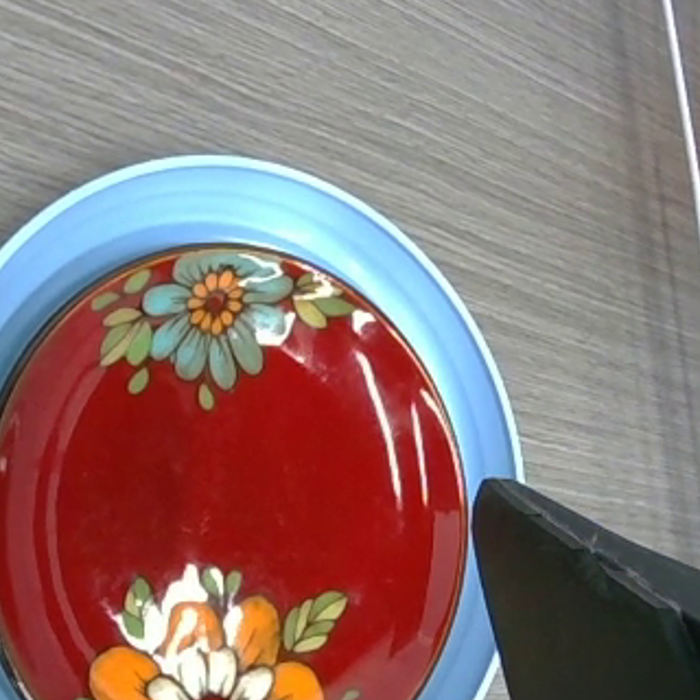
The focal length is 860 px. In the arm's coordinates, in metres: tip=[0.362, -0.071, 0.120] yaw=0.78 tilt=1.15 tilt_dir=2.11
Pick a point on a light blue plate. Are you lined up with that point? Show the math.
Light blue plate: pixel (176, 202)
Spot straight below the gripper: (69, 519)
Gap right in the image ~ 0.027 m
Gap up in the image ~ 0.091 m
Image right, in the arm's axes = (cos(yaw), sin(yaw)) = (cos(0.78), sin(0.78)) = (0.711, 0.703)
Image up, in the arm's axes = (-sin(yaw), cos(yaw)) = (-0.703, 0.711)
Move = gap right * image right + gap up * image up = 0.027 * (0.711, 0.703) + 0.091 * (-0.703, 0.711) = (-0.045, 0.084) m
Goal = tip + move = (0.362, -0.071) + (-0.045, 0.084) = (0.317, 0.013) m
Length of the move = sqrt((-0.045)**2 + 0.084**2) = 0.095 m
Lined up (within 0.02 m)? 0.095 >= 0.02, so no
